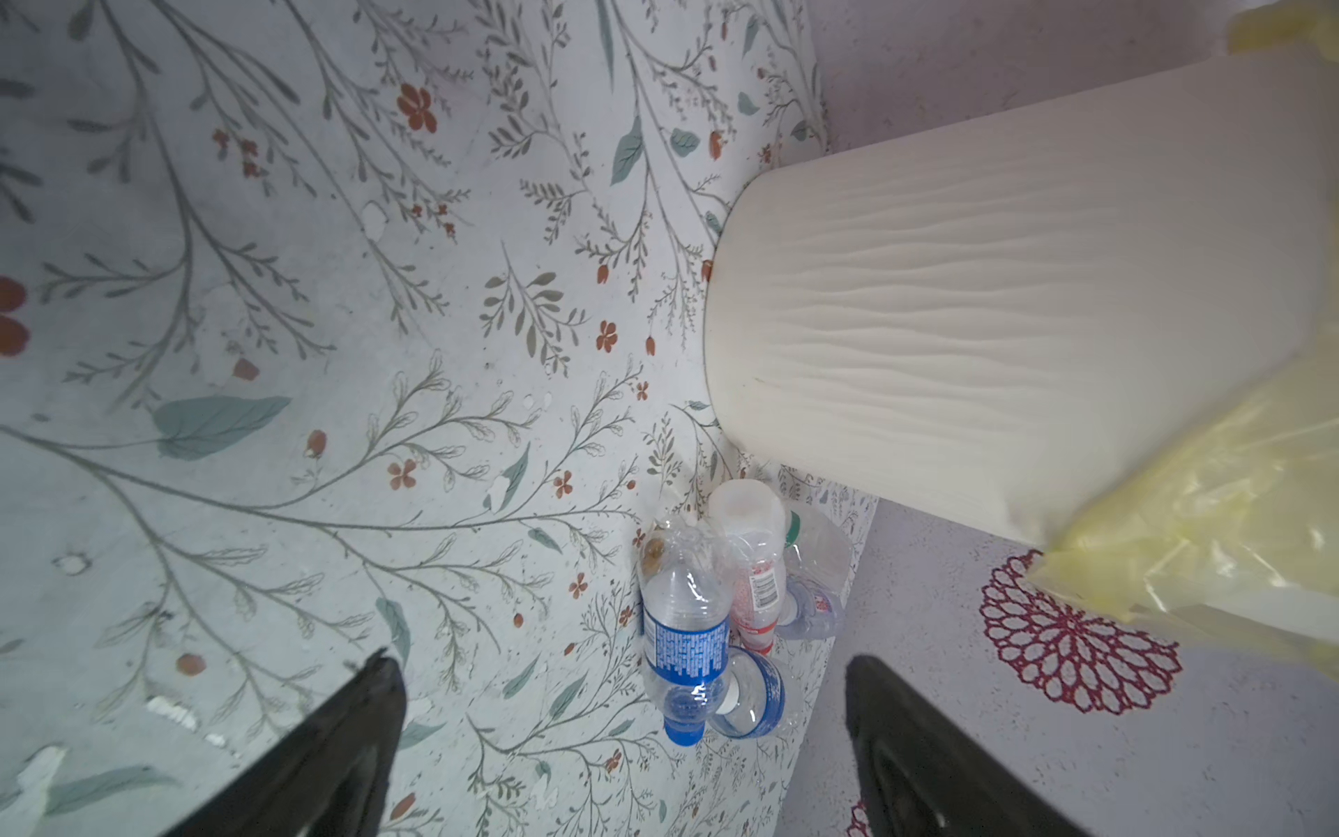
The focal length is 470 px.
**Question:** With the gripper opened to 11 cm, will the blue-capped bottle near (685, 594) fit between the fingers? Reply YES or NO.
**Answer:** YES.

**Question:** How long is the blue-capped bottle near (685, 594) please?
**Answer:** I'd guess 15.0 cm.

